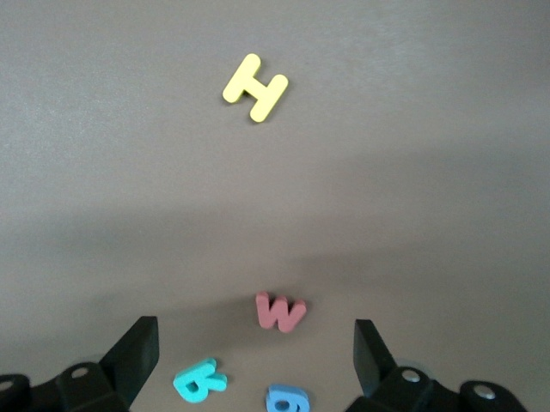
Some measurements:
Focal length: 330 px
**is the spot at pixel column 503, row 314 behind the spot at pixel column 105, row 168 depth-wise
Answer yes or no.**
Yes.

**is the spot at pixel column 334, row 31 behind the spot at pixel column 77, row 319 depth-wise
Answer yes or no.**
No.

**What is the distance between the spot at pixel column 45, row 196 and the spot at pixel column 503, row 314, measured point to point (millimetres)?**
337 mm.

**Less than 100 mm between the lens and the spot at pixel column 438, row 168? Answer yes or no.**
No.

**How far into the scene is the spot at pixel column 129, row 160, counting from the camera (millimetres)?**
215 mm.

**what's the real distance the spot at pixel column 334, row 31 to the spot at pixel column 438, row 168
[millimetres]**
112 mm.

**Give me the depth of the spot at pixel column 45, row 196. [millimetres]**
218 mm.

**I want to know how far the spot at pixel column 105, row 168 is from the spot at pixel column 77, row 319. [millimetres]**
113 mm.

